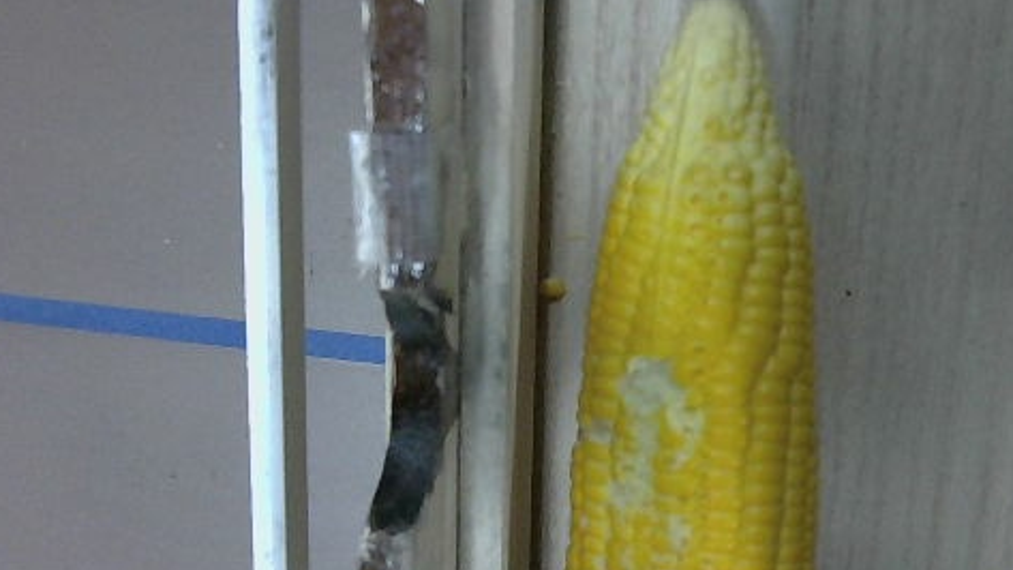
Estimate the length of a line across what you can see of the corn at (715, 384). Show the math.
True size ≈ 4.4 cm
Opposite edges: (583, 379), (812, 389)
Size in the image = √((812 − 583)² + (389 − 379)²) = 229 px
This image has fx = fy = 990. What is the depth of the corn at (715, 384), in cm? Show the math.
Distance = focal length × true size / size in the image = 990 × 4.4 / 229 = 19.0 cm
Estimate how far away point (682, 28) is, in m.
0.194
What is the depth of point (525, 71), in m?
0.195
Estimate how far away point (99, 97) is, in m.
0.342
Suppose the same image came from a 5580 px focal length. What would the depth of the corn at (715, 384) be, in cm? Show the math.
Distance = focal length × true size / size in the image = 5580 × 4.4 / 229 = 107.2 cm
